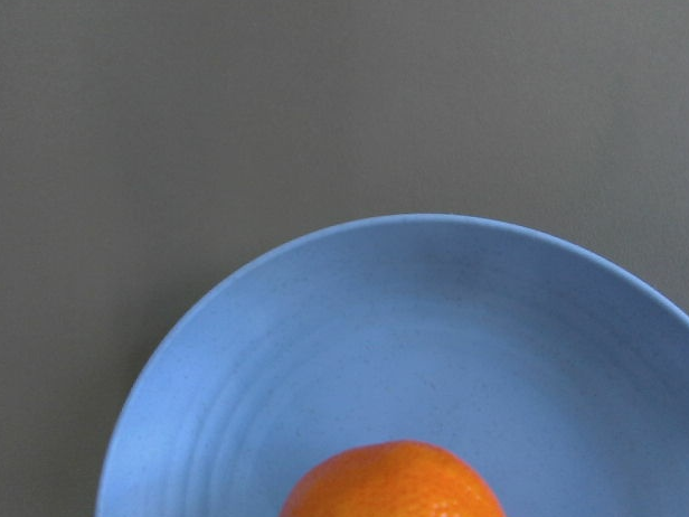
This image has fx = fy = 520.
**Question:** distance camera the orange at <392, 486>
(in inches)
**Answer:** Approximately 5.3 in

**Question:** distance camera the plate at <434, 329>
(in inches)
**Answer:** Approximately 7.4 in

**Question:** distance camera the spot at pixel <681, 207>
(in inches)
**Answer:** Approximately 7.1 in

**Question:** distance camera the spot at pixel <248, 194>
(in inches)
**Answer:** Approximately 8.1 in

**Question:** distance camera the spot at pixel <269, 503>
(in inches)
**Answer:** Approximately 7.5 in

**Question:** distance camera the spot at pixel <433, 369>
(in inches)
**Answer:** Approximately 7.4 in

